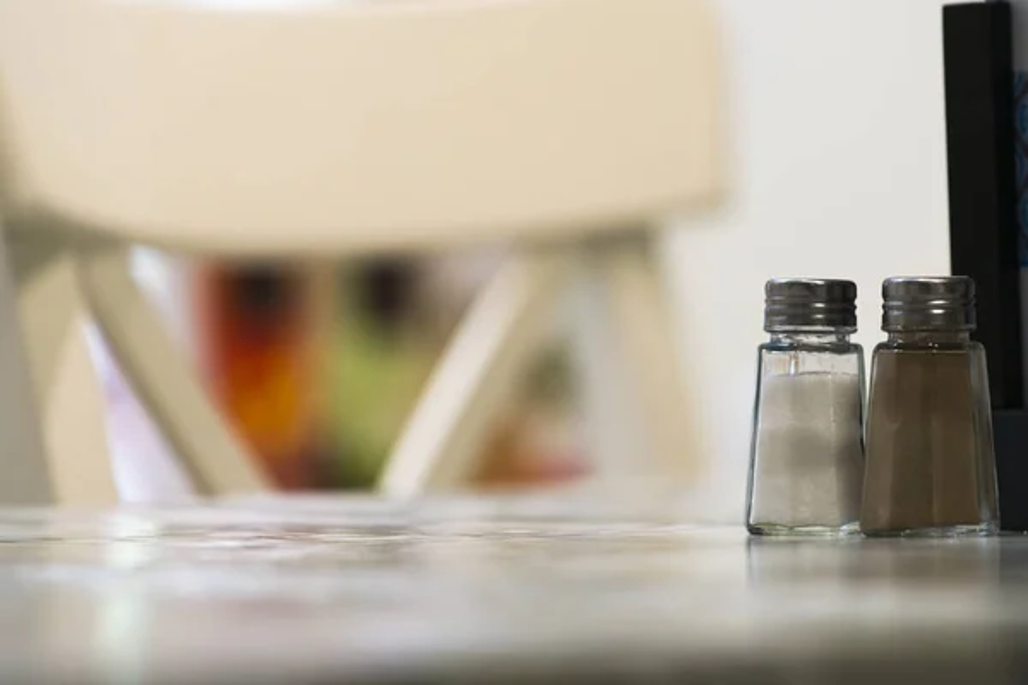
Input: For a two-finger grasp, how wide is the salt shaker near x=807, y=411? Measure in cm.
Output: 4.2 cm
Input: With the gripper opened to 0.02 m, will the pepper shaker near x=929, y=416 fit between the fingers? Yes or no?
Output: No
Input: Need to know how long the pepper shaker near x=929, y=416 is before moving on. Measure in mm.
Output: 96 mm
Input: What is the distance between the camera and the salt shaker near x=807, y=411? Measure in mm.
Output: 978 mm
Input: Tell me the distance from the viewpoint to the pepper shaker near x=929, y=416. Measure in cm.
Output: 94.4 cm
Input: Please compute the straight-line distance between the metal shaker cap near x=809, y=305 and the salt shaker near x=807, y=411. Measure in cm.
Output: 4.2 cm
